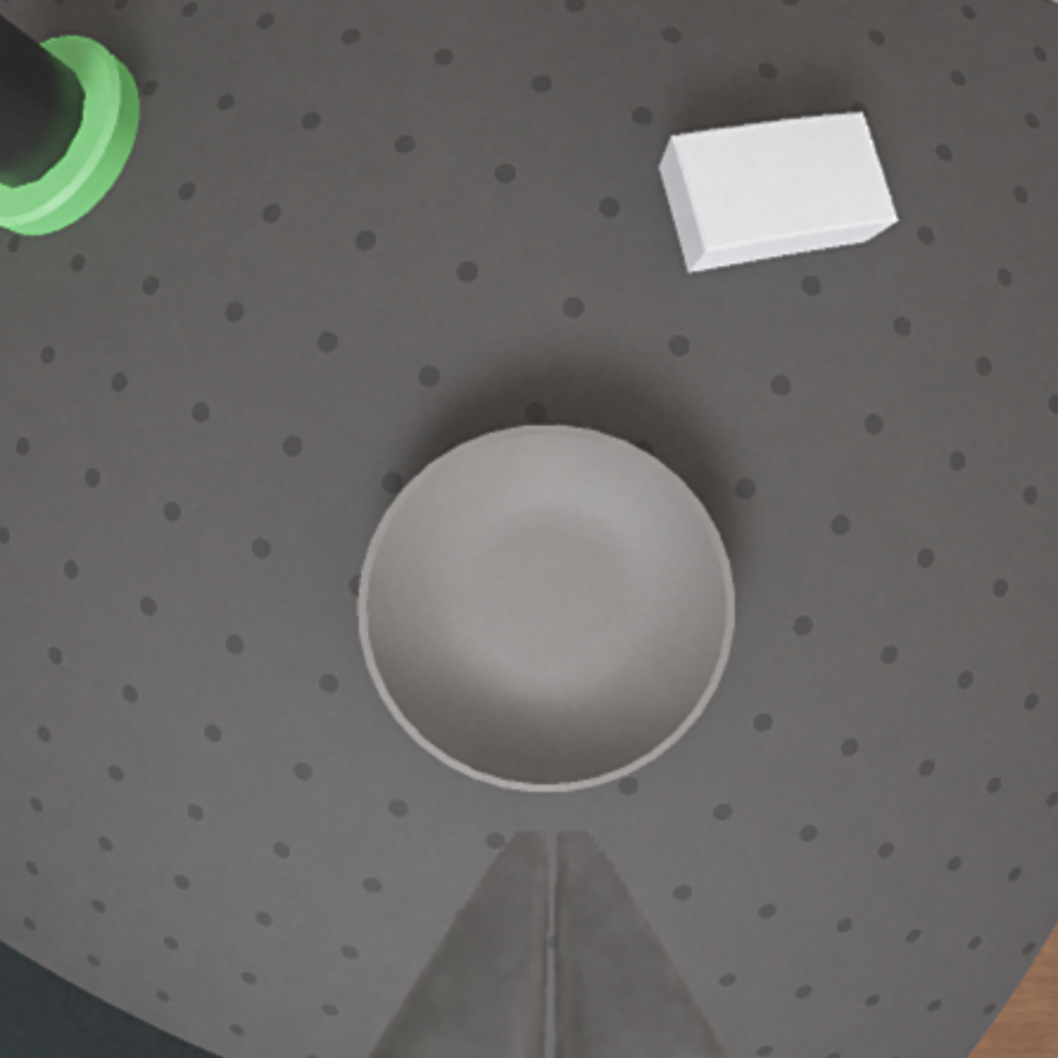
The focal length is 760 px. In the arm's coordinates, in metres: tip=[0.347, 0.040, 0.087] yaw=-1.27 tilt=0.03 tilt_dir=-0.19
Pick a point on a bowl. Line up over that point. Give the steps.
Bowl: pixel (545, 607)
Spot straight below the gripper: (547, 607)
Gap right in the picture ~ 0.000 m
Gap up in the picture ~ 0.000 m
Picture right, in the arm's axes = (cos(yaw), sin(yaw)) = (cos(-1.27), sin(-1.27)) = (0.296, -0.955)
Picture up, in the arm's axes = (-sin(yaw), cos(yaw)) = (0.955, 0.296)
Move = gap right * picture right + gap up * picture up = 0.000 * (0.296, -0.955) + 0.000 * (0.955, 0.296) = (0.000, 0.000) m
Target = tip + move = (0.347, 0.040) + (0.000, 0.000) = (0.347, 0.040) m
Length of the move = sqrt(0.000**2 + 0.000**2) = 0.000 m
Already lined up (within 0.02 m)? 0.000 < 0.02, so yes
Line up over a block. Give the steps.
Block: pixel (776, 189)
Spot straight below the gripper: (547, 607)
Gap right in the picture ~ 0.078 m
Gap up in the picture ~ 0.146 m
Picture right, in the arm's axes = (cos(yaw), sin(yaw)) = (cos(-1.27), sin(-1.27)) = (0.296, -0.955)
Picture up, in the arm's axes = (-sin(yaw), cos(yaw)) = (0.955, 0.296)
Move = gap right * picture right + gap up * picture up = 0.078 * (0.296, -0.955) + 0.146 * (0.955, 0.296) = (0.163, -0.031) m
Target = tip + move = (0.347, 0.040) + (0.163, -0.031) = (0.510, 0.009) m
Length of the move = sqrt(0.163**2 + (-0.031)**2) = 0.166 m
Already lined up (within 0.02 m)? 0.166 >= 0.02, so no
